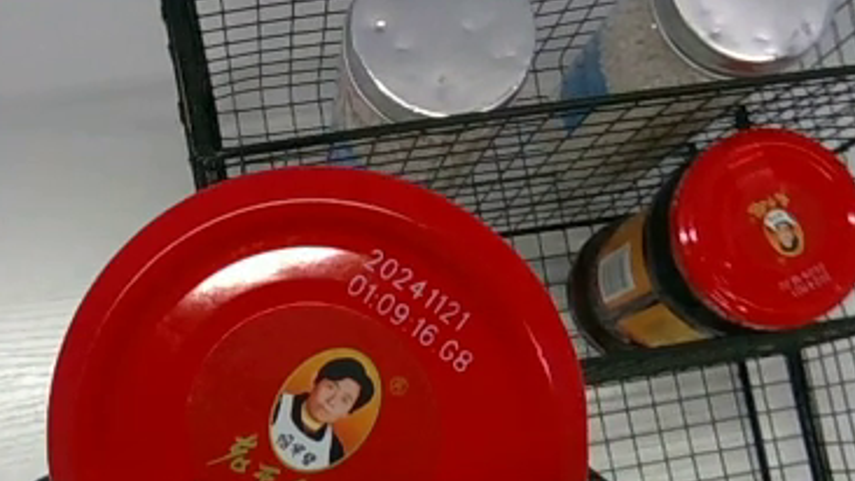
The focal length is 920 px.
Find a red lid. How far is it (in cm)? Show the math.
Pixel: (316, 402)
Endpoints: (50, 437), (585, 437)
Size in pixels = 585 - 50 = 535 px
True size ~ 6.4 cm
Depth = focal length * true size / size in pixels = 920 * 6.4 / 535 = 11.0 cm
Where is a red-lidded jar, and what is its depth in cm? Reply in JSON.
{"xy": [753, 241], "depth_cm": 29.0}
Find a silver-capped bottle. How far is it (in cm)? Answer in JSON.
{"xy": [442, 31], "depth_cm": 27.2}
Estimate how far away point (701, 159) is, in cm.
29.3
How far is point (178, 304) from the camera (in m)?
0.109
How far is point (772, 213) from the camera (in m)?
0.291
